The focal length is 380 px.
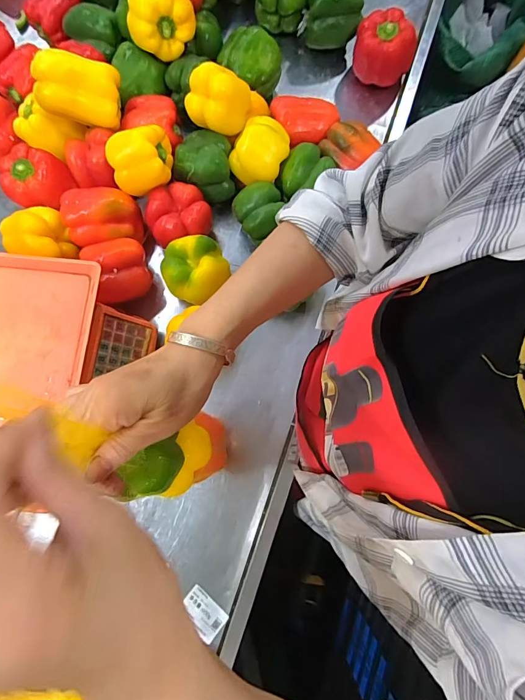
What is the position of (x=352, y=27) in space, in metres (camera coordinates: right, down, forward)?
(0.154, -0.549, 0.636)

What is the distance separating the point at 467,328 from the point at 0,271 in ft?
1.72

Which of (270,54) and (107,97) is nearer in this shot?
(107,97)

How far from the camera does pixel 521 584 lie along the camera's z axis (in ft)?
0.52

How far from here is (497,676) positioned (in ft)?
0.54

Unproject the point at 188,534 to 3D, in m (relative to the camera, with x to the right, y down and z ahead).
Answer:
(-0.101, 0.253, 0.522)

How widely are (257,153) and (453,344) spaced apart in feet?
1.42

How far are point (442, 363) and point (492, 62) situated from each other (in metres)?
0.98

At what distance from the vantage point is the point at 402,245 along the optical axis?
315 mm

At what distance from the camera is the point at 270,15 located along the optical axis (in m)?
0.65

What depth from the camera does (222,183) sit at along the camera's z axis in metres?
0.57

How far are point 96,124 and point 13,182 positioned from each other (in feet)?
0.47

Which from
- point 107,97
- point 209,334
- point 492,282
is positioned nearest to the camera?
point 492,282

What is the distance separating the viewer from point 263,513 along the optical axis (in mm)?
537

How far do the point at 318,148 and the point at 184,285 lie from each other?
28.3 centimetres

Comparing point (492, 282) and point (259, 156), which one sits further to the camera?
point (259, 156)

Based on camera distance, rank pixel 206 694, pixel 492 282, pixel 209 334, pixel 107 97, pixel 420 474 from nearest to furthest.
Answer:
pixel 206 694
pixel 492 282
pixel 420 474
pixel 209 334
pixel 107 97

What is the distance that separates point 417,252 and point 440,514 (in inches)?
6.48

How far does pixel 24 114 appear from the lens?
568 mm

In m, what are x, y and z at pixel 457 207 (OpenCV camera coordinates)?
(0.121, -0.089, 0.235)

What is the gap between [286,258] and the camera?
1.046ft

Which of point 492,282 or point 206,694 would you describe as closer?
point 206,694

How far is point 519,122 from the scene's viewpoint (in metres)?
0.20
